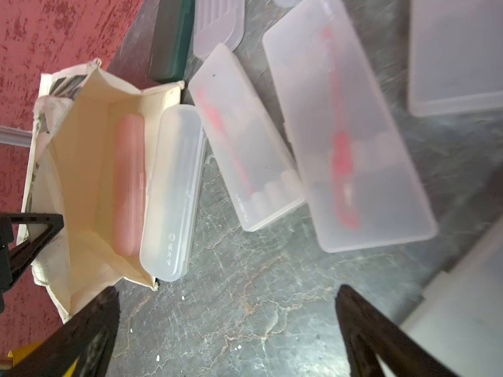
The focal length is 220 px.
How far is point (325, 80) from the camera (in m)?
0.18
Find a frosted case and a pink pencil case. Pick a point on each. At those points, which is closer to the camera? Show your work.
Frosted case: pixel (175, 193), depth ≈ 29.2 cm
Pink pencil case: pixel (129, 183), depth ≈ 36.5 cm
Depths: 29.2 < 36.5
Closer to the camera: frosted case
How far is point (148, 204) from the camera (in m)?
0.31
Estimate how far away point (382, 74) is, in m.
0.17
